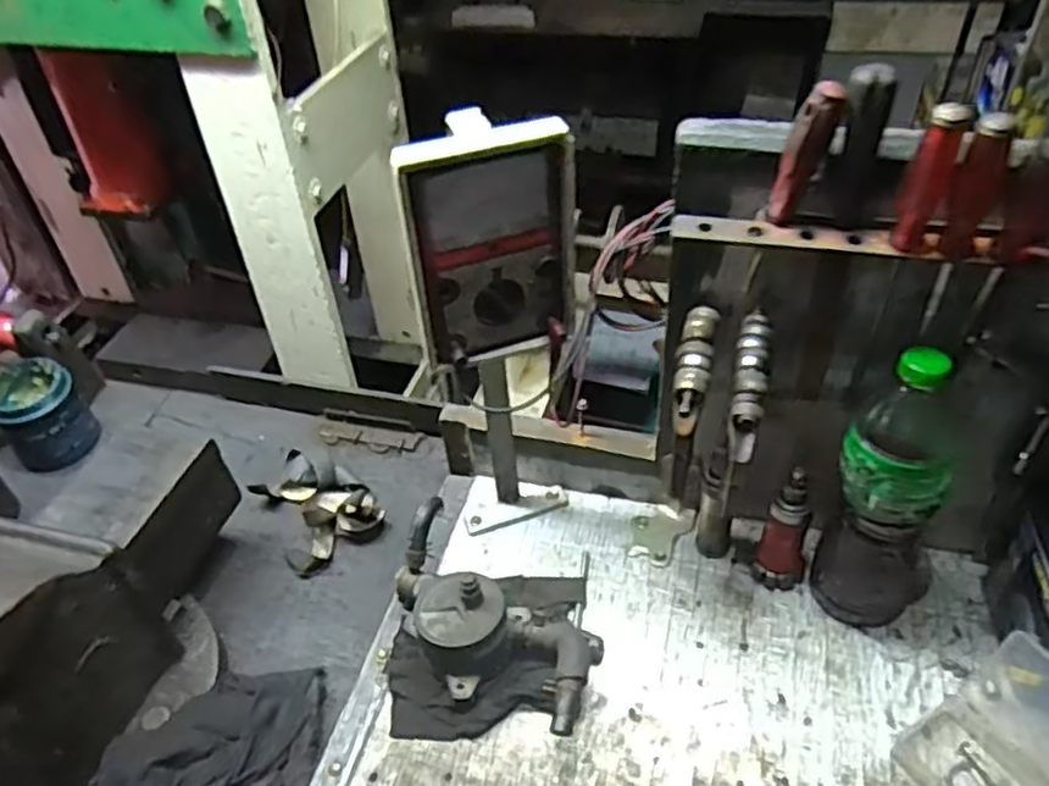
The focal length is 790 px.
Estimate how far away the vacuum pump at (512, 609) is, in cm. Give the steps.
Edges: (401, 567), (597, 665)
True size ≈ 18.9 cm
Apparent size = √((597 - 401)² + (665 - 567)²) = 219 px
Depth = focal length · true size / apparent size = 790 · 18.9 / 219 = 68.2 cm
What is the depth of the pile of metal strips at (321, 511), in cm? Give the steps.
Edges: (295, 448), (349, 540)
True size ≈ 11.5 cm
Apparent size = √((349 - 295)² + (540 - 448)²) = 107 px
Depth = focal length · true size / apparent size = 790 · 11.5 / 107 = 84.9 cm
